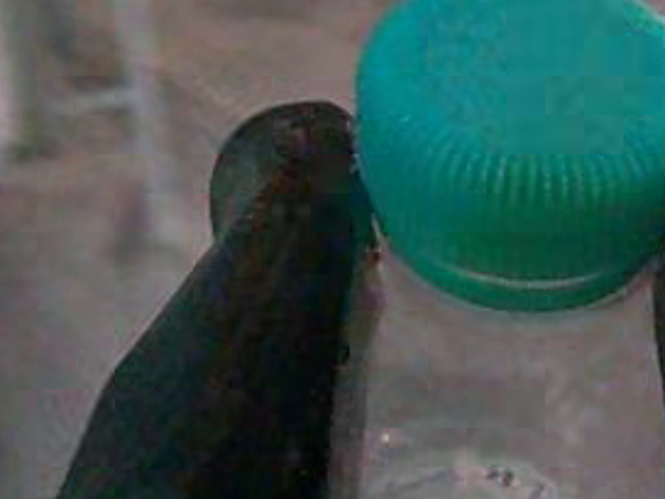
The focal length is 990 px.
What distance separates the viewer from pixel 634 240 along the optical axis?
7.6 centimetres

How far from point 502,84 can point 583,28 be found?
11 mm

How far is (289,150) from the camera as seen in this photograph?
0.281 feet

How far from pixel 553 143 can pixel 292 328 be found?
0.078 ft

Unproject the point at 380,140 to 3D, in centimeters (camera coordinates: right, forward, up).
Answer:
(0.4, 7.8, 0.9)

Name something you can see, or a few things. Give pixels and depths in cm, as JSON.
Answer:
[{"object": "green cap", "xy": [531, 128], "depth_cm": 7.4}]

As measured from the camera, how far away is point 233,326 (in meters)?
0.066

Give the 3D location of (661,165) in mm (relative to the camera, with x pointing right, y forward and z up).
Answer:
(25, 73, 6)

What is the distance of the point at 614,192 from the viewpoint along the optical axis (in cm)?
7.2

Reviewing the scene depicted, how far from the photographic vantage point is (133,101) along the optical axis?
1.044 metres

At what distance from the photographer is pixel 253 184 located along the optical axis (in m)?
0.084

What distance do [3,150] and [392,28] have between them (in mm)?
779

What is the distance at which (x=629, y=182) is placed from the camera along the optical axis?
7.2 cm

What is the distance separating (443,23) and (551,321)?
0.028 meters

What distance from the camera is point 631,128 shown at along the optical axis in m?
0.074
